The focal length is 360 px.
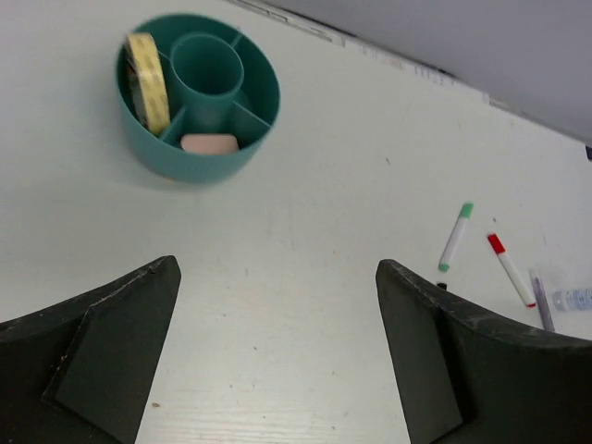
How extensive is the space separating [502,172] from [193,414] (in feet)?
1.910

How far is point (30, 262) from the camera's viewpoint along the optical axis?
1.067ft

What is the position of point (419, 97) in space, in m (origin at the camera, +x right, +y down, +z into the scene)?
(0.207, -0.203, 0.573)

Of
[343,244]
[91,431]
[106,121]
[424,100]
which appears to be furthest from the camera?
[424,100]

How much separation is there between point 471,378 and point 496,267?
0.542m

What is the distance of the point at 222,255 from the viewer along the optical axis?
15.43 inches

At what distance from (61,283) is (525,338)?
36.6 centimetres

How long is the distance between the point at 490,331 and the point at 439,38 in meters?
0.627

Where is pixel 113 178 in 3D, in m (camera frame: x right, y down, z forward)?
(-0.180, -0.048, 0.370)

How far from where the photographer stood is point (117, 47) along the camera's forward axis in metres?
0.408

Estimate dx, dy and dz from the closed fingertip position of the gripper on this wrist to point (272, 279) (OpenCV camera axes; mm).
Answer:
(-13, 44, 256)

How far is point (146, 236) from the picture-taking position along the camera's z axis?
368 millimetres

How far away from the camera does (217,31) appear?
0.359m

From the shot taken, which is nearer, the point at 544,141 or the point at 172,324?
the point at 172,324

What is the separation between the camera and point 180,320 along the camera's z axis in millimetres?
359

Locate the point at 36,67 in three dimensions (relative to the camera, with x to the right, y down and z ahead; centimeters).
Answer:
(-26.1, -16.3, 37.1)

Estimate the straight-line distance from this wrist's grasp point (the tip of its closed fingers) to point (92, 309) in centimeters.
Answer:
7.4

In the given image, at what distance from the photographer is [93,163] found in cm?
36.7

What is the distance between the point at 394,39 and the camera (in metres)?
0.585

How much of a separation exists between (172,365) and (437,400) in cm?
31.0

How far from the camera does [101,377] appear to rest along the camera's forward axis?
93 millimetres

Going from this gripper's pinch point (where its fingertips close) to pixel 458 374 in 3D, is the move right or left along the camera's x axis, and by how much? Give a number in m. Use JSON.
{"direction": "right", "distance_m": 0.042}

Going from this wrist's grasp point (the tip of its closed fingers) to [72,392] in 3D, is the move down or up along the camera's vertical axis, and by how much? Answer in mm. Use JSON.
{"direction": "down", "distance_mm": 21}

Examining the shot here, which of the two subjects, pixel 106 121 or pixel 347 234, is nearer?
pixel 106 121

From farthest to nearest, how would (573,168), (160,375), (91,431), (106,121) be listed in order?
(573,168)
(106,121)
(160,375)
(91,431)

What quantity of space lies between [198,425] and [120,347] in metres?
0.287

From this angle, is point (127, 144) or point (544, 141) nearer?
point (127, 144)
